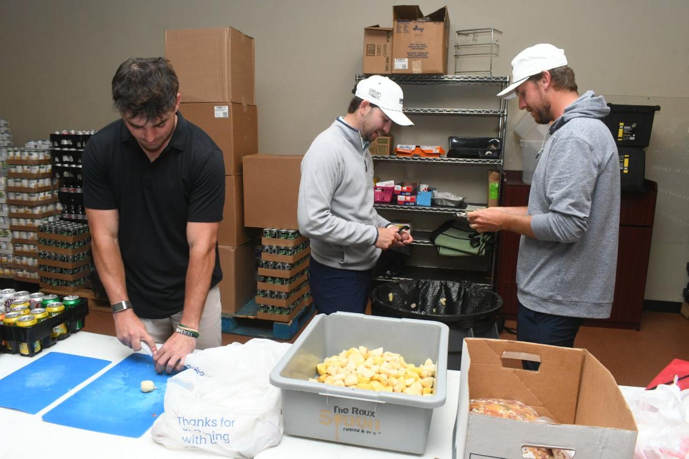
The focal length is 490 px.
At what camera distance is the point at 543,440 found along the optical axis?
754 mm

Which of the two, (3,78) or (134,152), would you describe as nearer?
(134,152)

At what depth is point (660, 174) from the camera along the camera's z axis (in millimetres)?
3635

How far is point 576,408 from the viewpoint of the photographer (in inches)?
43.4

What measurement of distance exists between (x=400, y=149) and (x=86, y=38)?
2928 mm

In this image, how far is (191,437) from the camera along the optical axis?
40.6 inches

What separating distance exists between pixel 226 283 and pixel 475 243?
1.78 metres

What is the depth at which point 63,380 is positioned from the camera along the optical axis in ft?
4.30

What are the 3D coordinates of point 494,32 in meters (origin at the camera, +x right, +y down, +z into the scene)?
(1.08, -1.42, 3.50)

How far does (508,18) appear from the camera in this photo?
11.7 feet

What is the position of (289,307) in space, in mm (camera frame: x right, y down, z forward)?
(-366, 525, 3246)

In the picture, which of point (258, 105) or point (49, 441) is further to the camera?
point (258, 105)

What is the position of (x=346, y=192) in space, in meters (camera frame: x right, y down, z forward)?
(0.01, -0.16, 2.01)

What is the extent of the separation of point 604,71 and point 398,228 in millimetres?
2348

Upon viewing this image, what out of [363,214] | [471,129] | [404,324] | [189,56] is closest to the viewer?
[404,324]

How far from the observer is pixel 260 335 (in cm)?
328

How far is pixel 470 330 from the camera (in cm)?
208

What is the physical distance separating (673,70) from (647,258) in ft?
4.53

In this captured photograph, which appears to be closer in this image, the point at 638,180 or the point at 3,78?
the point at 638,180

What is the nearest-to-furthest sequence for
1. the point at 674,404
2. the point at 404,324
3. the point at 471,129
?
1. the point at 674,404
2. the point at 404,324
3. the point at 471,129

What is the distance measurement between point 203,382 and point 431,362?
56 centimetres

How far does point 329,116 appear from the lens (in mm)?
3936

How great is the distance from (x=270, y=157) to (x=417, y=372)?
2293mm
